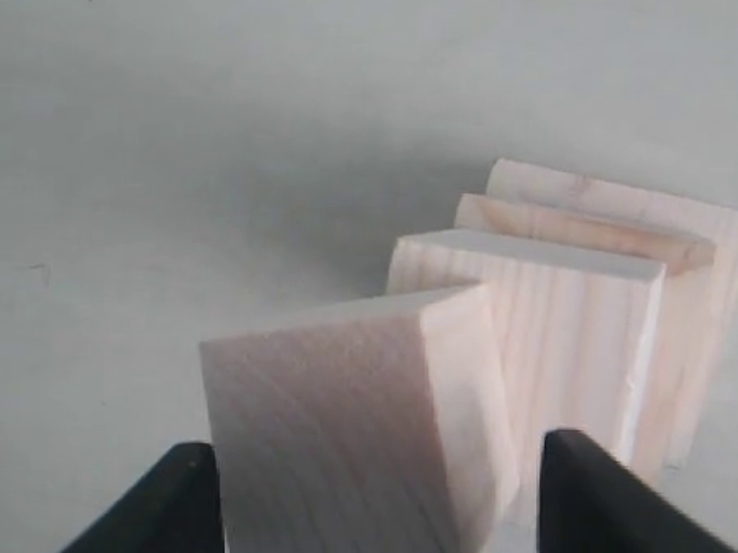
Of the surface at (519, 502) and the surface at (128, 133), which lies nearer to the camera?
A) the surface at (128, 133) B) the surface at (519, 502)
B) the surface at (519, 502)
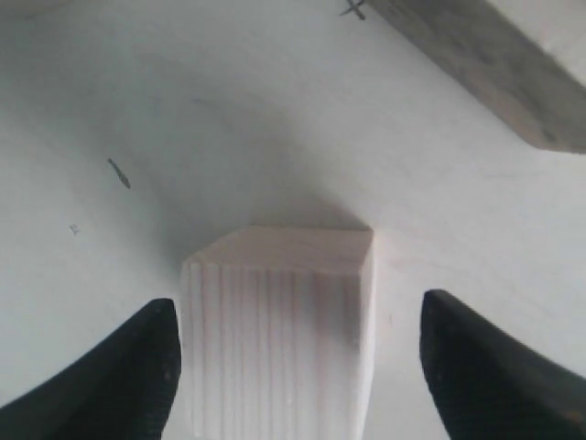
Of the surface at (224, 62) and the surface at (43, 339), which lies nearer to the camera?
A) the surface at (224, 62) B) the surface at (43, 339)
A) the surface at (224, 62)
